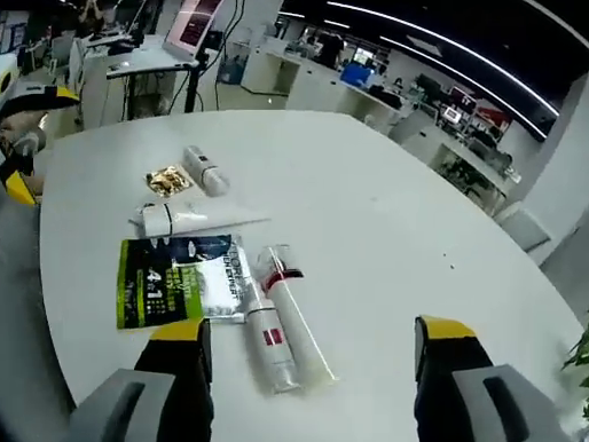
[request] which one is more distant the green-and-black pouch at (174, 281) or the stand at (193, 88)
[reply] The more distant is the stand.
[request] which one is more distant the small white bottle at (205, 171) or the red cap at (282, 274)
[reply] The more distant is the small white bottle.
[request] which one is more distant the gold sachet at (165, 179) or the spot at (370, 53)
[reply] The more distant is the spot at (370, 53).
[request] which one is more distant the spot at (352, 28) or the spot at (395, 325)
[reply] The more distant is the spot at (352, 28).
[request] which one is more distant the spot at (515, 171) or the white tube at (186, 216)
[reply] The more distant is the spot at (515, 171).
[request] which one is more distant the spot at (366, 233) or the spot at (289, 63)
[reply] The more distant is the spot at (289, 63).
[request] How far is the green-and-black pouch at (174, 281) located from the stand at (193, 88)? I need it in metres.
[reply] 0.736 m or so.
[request] how far is the white tube at (186, 216) from the spot at (395, 325) in real life
I need it in metres.
[reply] I get 0.305 m.
